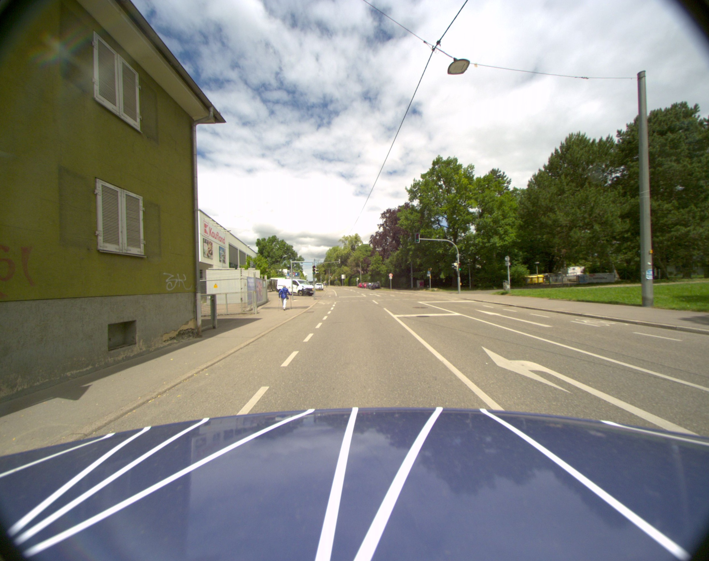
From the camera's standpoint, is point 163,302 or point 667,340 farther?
point 667,340

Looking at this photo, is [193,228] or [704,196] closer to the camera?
[193,228]

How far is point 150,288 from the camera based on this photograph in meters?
5.73

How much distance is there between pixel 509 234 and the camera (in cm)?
2816

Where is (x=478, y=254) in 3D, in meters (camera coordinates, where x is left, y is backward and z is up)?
(-16.95, -34.35, 3.94)

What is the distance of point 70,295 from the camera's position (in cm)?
412

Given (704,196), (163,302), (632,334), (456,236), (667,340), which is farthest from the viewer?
(456,236)

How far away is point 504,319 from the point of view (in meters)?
9.90

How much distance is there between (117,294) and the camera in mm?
4921

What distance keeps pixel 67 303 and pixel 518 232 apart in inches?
1315

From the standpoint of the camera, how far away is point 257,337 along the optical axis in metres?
7.89

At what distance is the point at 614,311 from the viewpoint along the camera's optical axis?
34.6ft

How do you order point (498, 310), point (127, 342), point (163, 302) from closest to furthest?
1. point (127, 342)
2. point (163, 302)
3. point (498, 310)

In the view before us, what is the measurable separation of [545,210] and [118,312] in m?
34.7

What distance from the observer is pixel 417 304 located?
54.0 ft

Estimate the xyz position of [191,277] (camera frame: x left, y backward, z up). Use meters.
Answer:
(4.72, -7.12, 0.15)

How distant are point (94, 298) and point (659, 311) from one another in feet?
58.9

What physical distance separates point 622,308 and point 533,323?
19.4 ft

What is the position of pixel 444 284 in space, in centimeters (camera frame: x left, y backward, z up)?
(-1555, -4366, -20)

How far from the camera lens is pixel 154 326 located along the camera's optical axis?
229 inches

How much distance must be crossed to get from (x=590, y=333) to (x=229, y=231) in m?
50.3

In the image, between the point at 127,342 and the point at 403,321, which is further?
the point at 403,321

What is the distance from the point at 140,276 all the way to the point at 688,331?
1411cm
